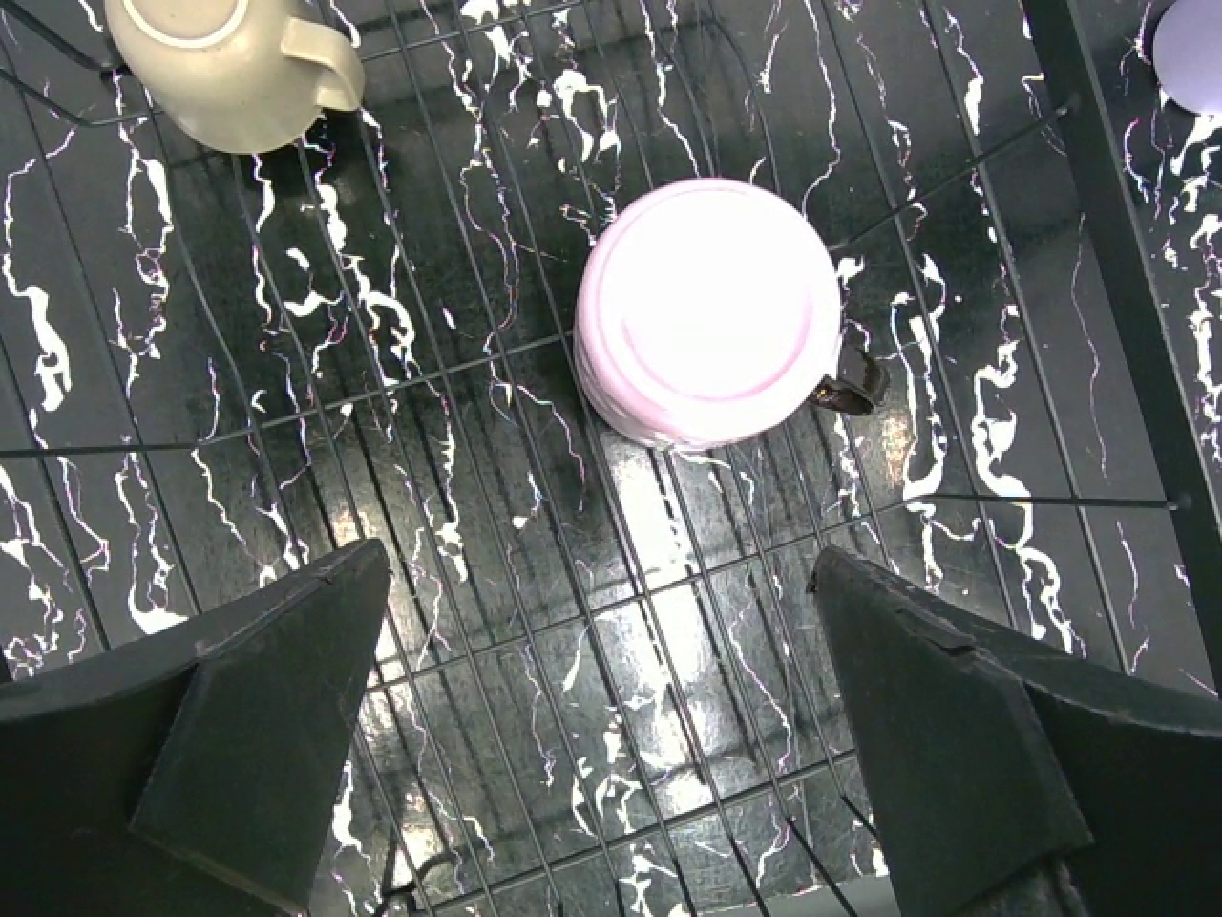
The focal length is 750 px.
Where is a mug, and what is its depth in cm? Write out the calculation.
Pixel: (707, 339)
Edges: (576, 342), (836, 283)
Size in pixels = √((836 − 576)² + (342 − 283)²) = 267 px
Real size ≈ 8.3 cm
Distance = focal length × real size / size in pixels = 750 × 8.3 / 267 = 23.3 cm
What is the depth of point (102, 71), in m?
0.31
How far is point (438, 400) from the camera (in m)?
0.33
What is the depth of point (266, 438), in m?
0.32
